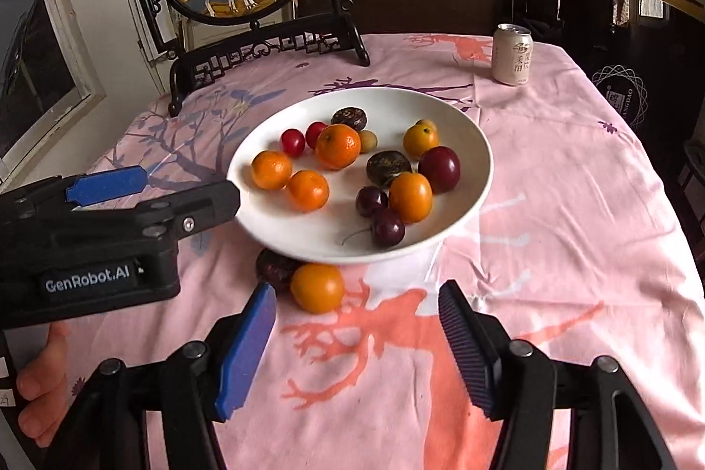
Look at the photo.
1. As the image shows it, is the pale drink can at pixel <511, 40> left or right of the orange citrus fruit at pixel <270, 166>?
Right
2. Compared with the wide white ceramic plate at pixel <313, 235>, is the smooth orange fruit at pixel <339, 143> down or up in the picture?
Up
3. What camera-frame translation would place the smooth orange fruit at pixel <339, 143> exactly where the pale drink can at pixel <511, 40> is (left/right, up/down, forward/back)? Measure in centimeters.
24.2 centimeters right / 18.4 centimeters up / 8.6 centimeters forward
